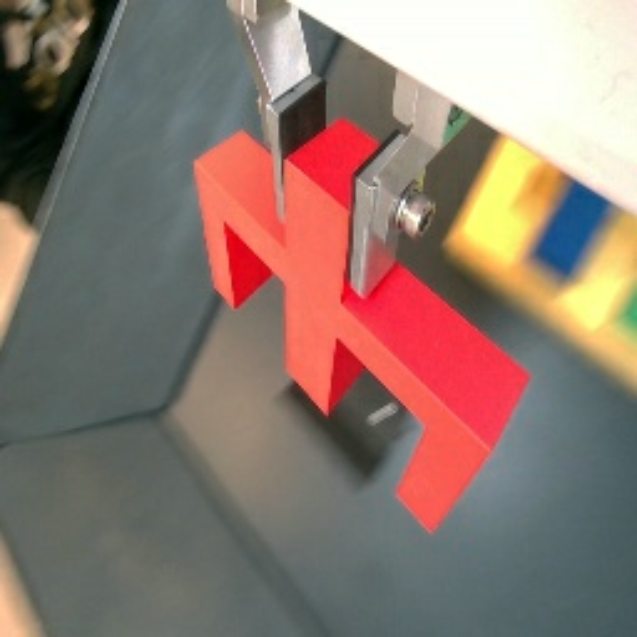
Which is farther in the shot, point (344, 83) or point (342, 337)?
point (344, 83)

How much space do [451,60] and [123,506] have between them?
1.704 ft

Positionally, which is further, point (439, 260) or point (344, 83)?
point (344, 83)

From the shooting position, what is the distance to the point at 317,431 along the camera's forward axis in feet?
1.48

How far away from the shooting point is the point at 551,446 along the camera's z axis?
35.9cm

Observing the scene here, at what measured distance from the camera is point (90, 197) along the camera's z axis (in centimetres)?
44.2

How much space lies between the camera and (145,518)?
0.47 metres

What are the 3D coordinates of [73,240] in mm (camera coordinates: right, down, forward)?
(-277, -68, 448)

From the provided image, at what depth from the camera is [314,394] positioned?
7.70 inches

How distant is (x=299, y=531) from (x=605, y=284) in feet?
1.17

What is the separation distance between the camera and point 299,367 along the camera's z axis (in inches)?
7.60

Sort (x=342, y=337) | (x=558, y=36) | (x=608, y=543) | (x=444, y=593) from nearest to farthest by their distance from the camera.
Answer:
(x=558, y=36) → (x=342, y=337) → (x=608, y=543) → (x=444, y=593)

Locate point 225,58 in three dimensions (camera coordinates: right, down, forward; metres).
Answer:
(-0.099, -0.224, 0.443)

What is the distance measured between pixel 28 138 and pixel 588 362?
101.6 centimetres

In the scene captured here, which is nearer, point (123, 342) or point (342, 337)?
point (342, 337)

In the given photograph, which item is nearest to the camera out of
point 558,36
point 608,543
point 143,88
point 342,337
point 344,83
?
point 558,36

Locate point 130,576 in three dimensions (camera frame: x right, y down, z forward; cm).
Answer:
(-20.5, 22.0, 43.6)

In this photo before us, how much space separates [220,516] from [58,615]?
7.07 inches

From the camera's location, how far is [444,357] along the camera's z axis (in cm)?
13.7

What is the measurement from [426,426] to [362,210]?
6.5cm

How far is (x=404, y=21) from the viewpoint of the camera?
0.254 feet

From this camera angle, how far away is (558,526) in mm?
353

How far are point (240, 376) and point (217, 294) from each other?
9.0 cm
